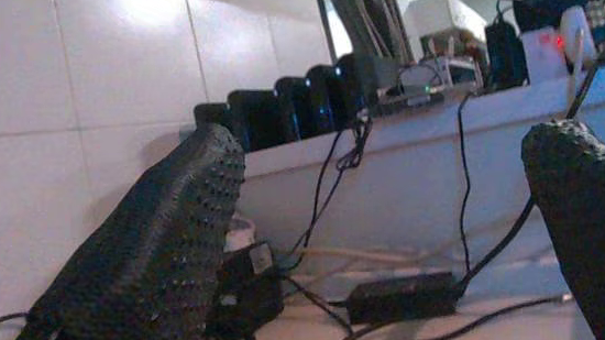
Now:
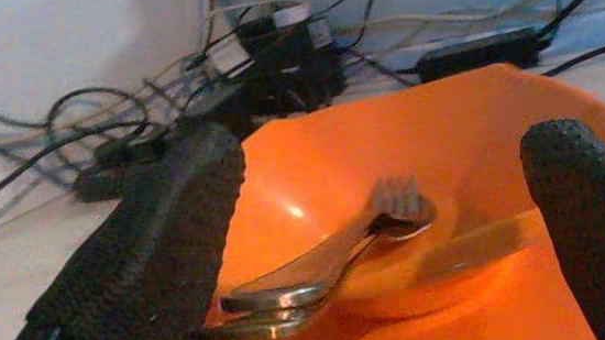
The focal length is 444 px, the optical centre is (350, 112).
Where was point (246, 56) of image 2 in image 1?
hidden
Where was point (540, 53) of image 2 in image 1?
[459, 300]
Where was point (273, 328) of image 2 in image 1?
out of view
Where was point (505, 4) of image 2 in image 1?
[425, 249]
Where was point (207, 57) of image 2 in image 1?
hidden
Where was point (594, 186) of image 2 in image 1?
on the gripper
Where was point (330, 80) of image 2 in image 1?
[267, 306]
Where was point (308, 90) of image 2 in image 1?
[243, 320]
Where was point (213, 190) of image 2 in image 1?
on the gripper
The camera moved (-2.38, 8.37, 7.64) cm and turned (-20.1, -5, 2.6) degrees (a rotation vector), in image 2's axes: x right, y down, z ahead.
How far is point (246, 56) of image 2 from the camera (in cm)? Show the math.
Match in image 1: hidden, so can't triangulate
Depth ≈ 55.3 cm
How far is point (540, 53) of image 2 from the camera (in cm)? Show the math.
Match in image 1: (459, 300)
Lens distortion: small
Corrected for the turn = (459, 300) rotated by (20.1, 5, -2.6) degrees = (496, 131)
Shift in y = 131 − 53 = 78 px
Pixels from centre = 131 − 112 = 19 px
Depth = (focal length × move down − pixels from centre × move ahead) / shift = (444 × 8.37 − 19 × 7.64) / 78 = (3716.28 − 145.16) / 78 = 3571.12 / 78 = 45.8 cm
